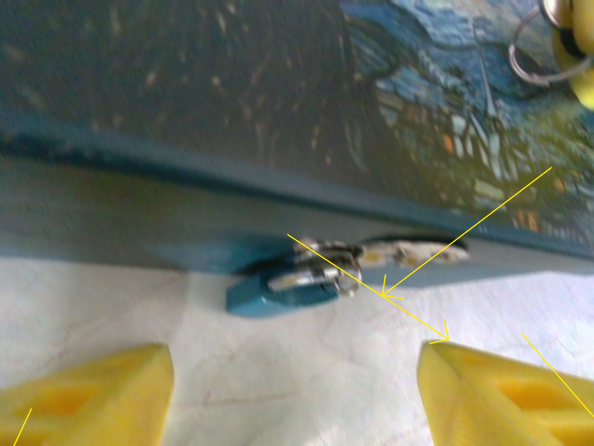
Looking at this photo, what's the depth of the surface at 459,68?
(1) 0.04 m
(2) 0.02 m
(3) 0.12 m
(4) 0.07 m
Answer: (4) 0.07 m
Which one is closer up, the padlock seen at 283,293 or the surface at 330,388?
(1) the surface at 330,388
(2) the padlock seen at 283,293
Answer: (2) the padlock seen at 283,293
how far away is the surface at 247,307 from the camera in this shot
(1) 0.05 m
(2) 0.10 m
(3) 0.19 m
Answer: (2) 0.10 m
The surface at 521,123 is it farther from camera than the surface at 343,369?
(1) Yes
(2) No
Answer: (2) No
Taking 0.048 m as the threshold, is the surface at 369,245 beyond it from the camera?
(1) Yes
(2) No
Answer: (1) Yes
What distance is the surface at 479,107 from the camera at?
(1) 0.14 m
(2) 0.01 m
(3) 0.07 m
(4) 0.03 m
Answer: (3) 0.07 m
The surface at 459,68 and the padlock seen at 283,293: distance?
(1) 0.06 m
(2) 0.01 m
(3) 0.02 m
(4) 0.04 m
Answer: (1) 0.06 m
